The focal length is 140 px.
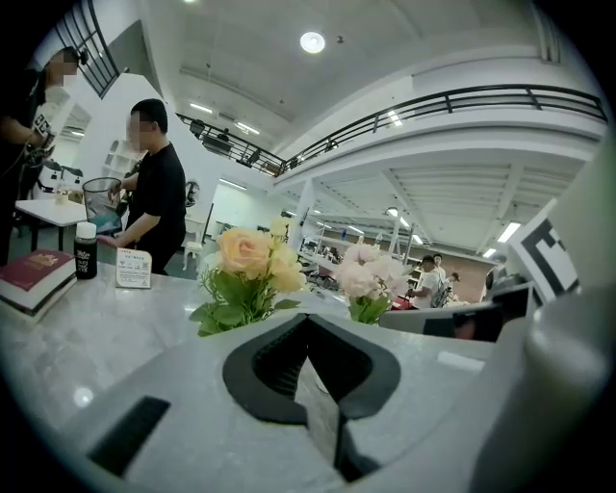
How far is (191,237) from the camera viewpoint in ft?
8.138

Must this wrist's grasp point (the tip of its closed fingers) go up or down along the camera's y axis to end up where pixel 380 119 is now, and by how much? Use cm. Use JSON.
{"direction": "up", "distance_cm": 229.6}

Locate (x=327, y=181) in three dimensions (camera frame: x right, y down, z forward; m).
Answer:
(0.496, -1.574, 3.557)

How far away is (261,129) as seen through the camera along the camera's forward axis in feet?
20.521

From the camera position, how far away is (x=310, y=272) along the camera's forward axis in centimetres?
256.8

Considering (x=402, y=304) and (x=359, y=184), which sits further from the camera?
(x=359, y=184)

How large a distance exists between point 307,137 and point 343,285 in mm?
6488

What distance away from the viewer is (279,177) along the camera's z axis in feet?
14.929

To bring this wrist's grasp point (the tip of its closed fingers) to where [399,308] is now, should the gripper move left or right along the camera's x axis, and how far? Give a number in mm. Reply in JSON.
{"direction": "right", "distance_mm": 1294}

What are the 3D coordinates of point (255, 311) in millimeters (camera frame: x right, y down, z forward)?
(-63, 82, 159)

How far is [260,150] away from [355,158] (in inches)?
164.53

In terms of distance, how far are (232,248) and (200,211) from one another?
139.41 inches

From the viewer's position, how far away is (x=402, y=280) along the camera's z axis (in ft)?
0.633

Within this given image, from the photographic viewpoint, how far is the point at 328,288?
2.282 m

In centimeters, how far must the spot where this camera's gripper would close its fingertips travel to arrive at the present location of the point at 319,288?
222.8

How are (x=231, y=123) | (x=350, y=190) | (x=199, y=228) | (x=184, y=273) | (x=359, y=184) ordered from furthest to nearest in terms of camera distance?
(x=231, y=123)
(x=350, y=190)
(x=359, y=184)
(x=199, y=228)
(x=184, y=273)

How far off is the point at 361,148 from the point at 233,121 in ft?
23.445

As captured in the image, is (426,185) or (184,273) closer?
(184,273)

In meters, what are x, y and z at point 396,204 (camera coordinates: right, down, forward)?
(2.286, -0.994, 3.402)

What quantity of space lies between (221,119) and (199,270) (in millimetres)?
7540

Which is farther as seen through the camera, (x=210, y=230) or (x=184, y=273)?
(x=210, y=230)

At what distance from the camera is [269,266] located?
0.152 meters

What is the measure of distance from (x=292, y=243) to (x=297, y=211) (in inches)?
27.90

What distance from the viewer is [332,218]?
270.0 centimetres

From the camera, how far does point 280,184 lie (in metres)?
4.561

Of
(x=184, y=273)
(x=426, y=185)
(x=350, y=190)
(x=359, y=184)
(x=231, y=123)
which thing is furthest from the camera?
(x=231, y=123)

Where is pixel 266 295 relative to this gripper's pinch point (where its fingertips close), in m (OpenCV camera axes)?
(-0.060, 0.011, 0.060)
